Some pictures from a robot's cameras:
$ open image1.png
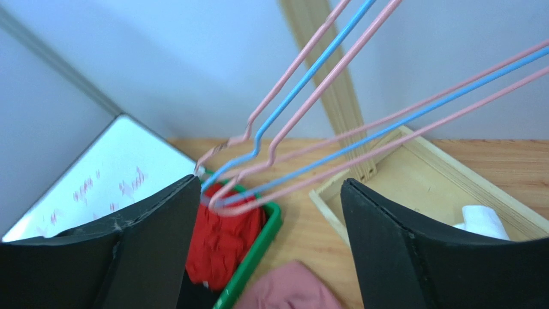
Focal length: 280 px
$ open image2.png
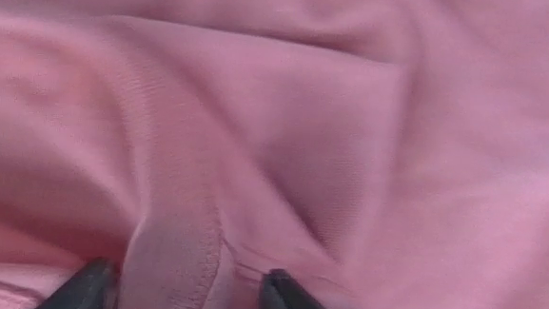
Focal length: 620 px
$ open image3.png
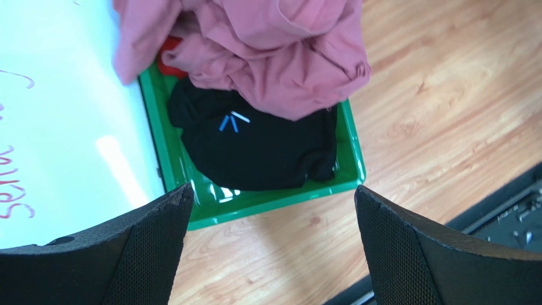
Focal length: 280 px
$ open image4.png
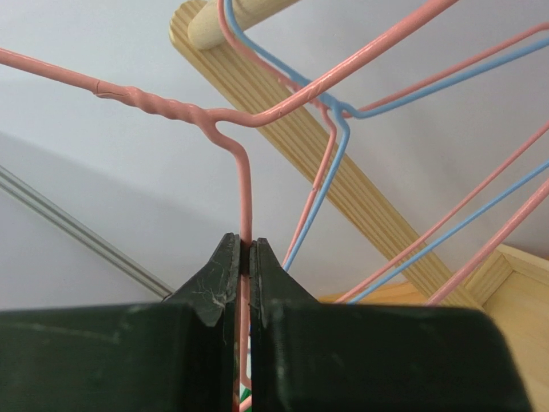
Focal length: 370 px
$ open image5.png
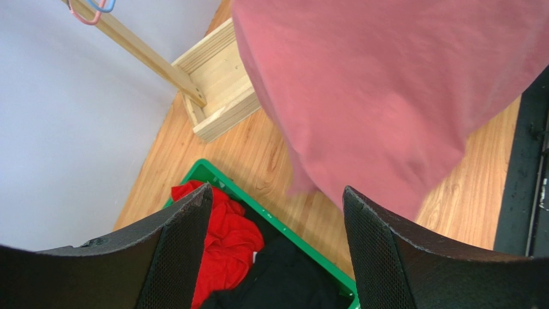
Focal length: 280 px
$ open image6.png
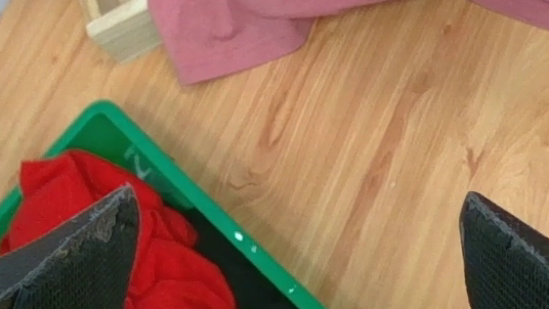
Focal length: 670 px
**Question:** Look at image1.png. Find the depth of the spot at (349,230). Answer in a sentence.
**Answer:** I'd estimate 136 millimetres.

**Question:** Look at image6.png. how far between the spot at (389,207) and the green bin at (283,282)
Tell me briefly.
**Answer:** 106 millimetres or so.

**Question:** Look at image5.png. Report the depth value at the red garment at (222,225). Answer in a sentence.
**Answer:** That's 483 millimetres.

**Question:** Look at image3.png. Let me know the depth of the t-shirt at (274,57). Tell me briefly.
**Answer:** Looks like 318 millimetres.

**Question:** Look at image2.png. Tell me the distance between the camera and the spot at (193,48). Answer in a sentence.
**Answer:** I'd say 147 millimetres.

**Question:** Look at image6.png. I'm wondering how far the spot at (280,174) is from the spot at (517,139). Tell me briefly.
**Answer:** Close to 181 millimetres.

